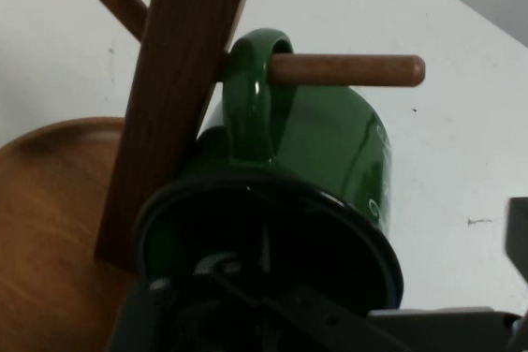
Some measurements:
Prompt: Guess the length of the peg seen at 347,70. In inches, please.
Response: 1.8

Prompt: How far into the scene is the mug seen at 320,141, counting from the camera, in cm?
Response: 18.2

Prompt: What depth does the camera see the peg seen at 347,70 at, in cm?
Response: 16.1

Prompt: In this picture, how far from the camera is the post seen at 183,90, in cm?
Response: 17.0

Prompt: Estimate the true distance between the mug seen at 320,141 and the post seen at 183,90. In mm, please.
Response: 46

